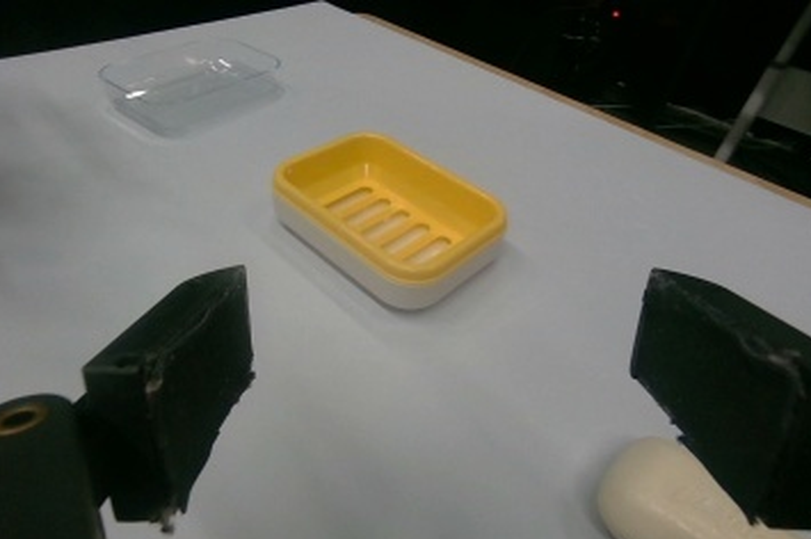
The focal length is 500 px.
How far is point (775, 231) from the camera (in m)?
0.365
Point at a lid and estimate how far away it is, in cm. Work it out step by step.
Position in the image: (193, 78)
Opposite edges: (114, 108), (280, 64)
Span in pixels = sqrt((280 - 114)**2 + (108 - 64)**2) = 172 px
Real span ~ 15.9 cm
Depth = focal length * real span / span in pixels = 500 * 15.9 / 172 = 46.2 cm
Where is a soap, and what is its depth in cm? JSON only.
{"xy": [668, 503], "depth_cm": 17.7}
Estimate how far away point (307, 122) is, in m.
0.426
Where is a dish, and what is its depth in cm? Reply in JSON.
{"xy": [389, 218], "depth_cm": 32.1}
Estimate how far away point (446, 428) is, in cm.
22.8
